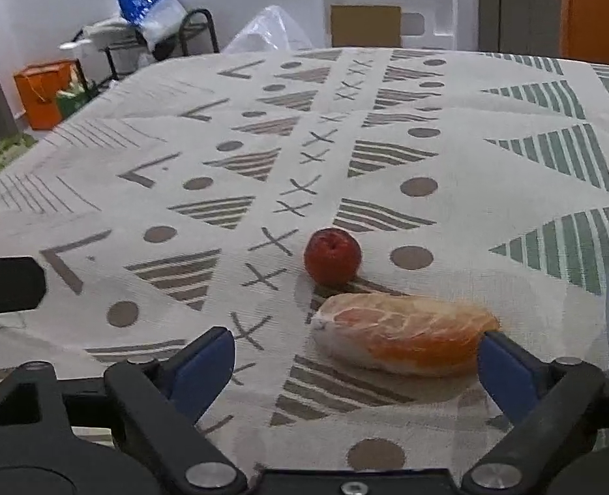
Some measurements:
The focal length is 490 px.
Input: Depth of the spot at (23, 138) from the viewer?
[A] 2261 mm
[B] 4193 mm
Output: [A] 2261 mm
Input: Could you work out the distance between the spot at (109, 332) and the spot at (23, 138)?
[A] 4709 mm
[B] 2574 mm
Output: [B] 2574 mm
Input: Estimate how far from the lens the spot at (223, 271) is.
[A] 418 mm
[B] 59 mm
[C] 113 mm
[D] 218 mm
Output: [D] 218 mm
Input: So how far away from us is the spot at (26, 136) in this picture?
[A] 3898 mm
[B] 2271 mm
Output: [B] 2271 mm
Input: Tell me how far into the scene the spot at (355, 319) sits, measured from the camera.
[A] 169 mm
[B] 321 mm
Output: [A] 169 mm
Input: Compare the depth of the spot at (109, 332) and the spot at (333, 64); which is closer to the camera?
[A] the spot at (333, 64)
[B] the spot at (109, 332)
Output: [B] the spot at (109, 332)
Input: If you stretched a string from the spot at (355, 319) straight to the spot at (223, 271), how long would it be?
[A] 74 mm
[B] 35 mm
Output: [A] 74 mm
